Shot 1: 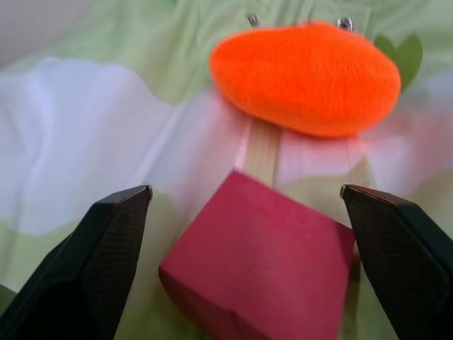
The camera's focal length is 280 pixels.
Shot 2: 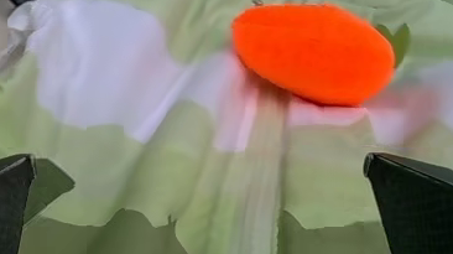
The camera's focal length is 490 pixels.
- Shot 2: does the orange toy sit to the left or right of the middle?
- Right.
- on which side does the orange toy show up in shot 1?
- Right.
